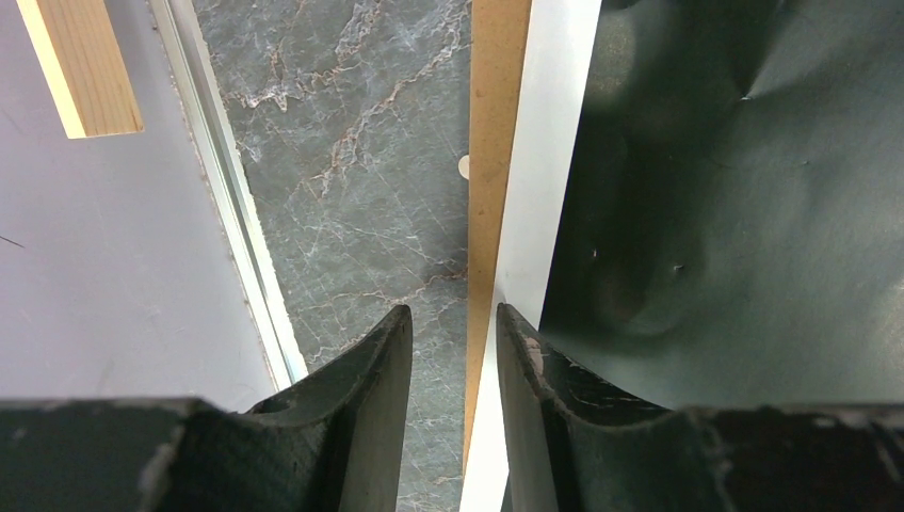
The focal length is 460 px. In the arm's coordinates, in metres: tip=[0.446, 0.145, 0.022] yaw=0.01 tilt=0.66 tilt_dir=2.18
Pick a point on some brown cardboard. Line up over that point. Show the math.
Brown cardboard: at (494, 93)
Spot straight below the gripper: (467, 300)
Gap right in the image: about 0.011 m
Gap up in the image: about 0.068 m
Image right, in the arm's axes = (cos(yaw), sin(yaw)) = (cos(0.01), sin(0.01)) = (1.000, 0.010)
Image up, in the arm's axes = (-sin(yaw), cos(yaw)) = (-0.010, 1.000)
Move = gap right * image right + gap up * image up = 0.011 * (1.000, 0.010) + 0.068 * (-0.010, 1.000) = (0.010, 0.068) m
Goal = tip + move = (0.446, 0.145) + (0.010, 0.068) = (0.456, 0.213) m
Distance to move = sqrt(0.010^2 + 0.068^2) = 0.069 m
Lined up before the move (within 0.02 m)? 0.069 >= 0.02, so no
